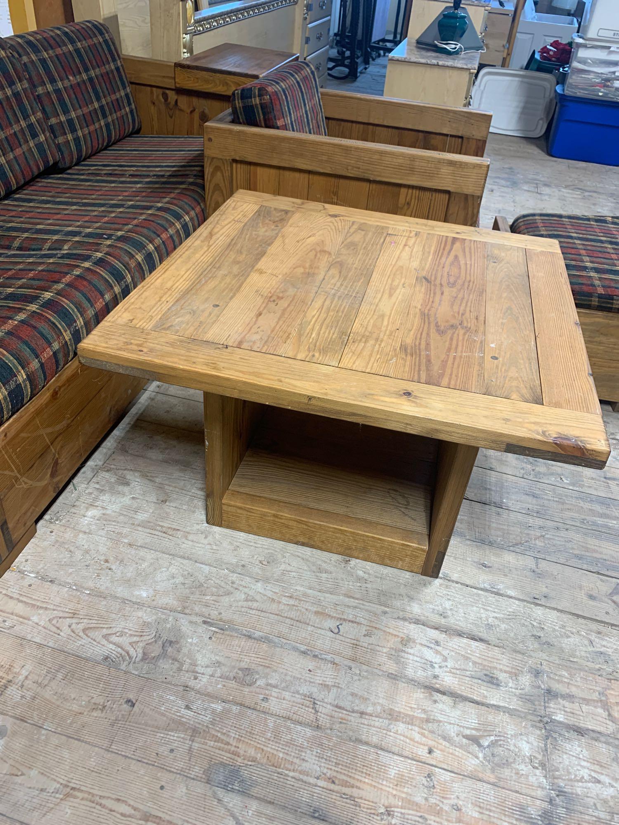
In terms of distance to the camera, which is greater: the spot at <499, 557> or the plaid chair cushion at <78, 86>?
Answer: plaid chair cushion at <78, 86>
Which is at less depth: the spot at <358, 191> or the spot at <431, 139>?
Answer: spot at <358, 191>
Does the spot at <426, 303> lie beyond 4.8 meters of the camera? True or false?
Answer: false
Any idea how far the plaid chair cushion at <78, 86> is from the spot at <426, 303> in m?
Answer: 1.56
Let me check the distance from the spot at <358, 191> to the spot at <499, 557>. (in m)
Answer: 1.13
